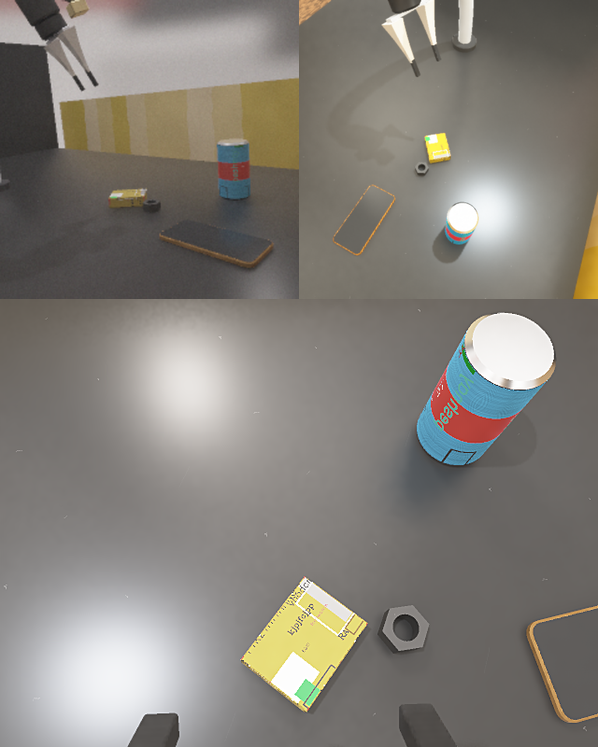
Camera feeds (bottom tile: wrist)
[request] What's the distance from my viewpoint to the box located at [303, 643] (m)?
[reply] ~0.375 m
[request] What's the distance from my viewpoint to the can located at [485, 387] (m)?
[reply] ~0.358 m
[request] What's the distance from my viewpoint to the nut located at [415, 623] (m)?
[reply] ~0.397 m
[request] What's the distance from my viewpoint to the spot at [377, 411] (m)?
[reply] ~0.475 m
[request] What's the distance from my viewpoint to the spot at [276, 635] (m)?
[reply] ~0.376 m
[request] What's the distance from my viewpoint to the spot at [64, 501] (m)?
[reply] ~0.421 m
